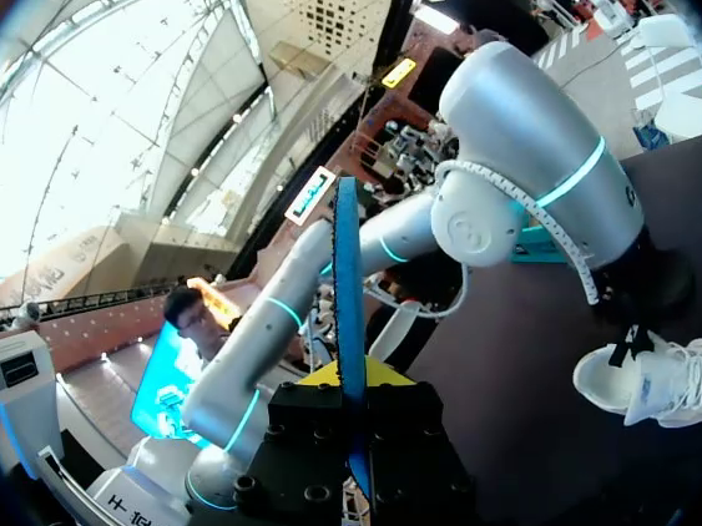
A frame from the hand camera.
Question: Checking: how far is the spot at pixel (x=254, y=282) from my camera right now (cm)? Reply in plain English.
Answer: Estimated at 728 cm.

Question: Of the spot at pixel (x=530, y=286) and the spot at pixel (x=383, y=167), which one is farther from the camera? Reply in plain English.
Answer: the spot at pixel (x=383, y=167)

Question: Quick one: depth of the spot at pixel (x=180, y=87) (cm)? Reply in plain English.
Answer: It's 304 cm away.

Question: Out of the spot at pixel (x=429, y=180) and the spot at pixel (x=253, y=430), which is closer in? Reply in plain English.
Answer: The spot at pixel (x=253, y=430), I think.

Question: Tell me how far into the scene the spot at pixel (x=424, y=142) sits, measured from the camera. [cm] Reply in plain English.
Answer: It's about 399 cm away.

